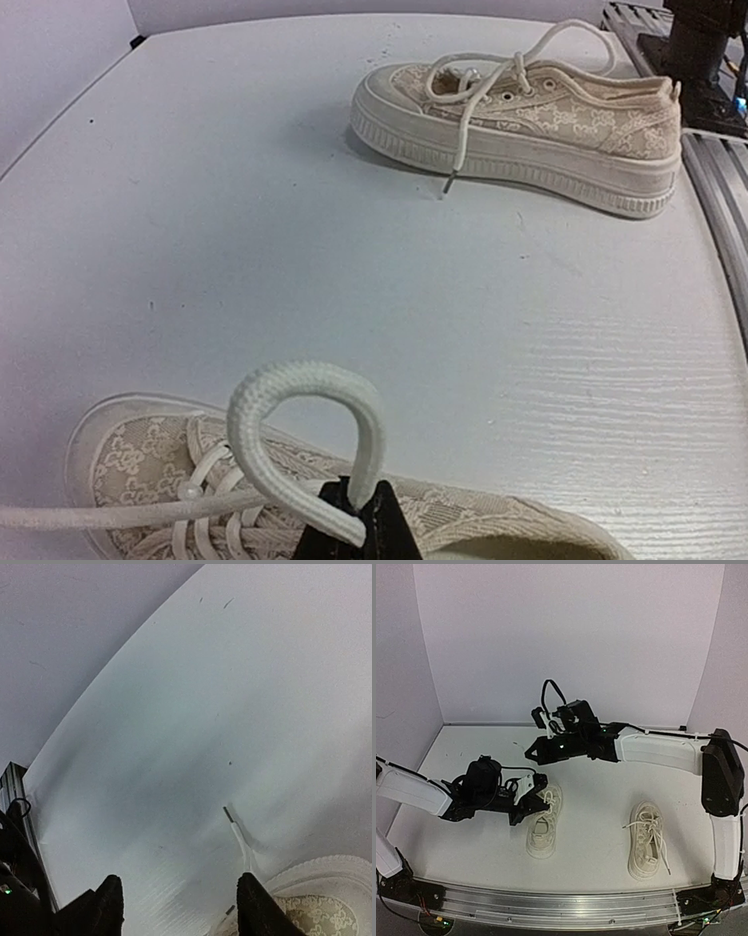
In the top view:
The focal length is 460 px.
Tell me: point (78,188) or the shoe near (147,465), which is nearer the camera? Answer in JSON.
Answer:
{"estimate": "shoe near (147,465)"}
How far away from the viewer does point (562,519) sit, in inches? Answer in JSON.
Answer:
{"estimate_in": 4.7}
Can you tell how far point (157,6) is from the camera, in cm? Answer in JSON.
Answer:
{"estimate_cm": 60.6}
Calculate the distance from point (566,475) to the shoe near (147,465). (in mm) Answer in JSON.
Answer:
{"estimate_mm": 188}
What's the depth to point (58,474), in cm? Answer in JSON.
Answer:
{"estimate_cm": 20.1}
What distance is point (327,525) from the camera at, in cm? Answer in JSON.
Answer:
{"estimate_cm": 7.1}
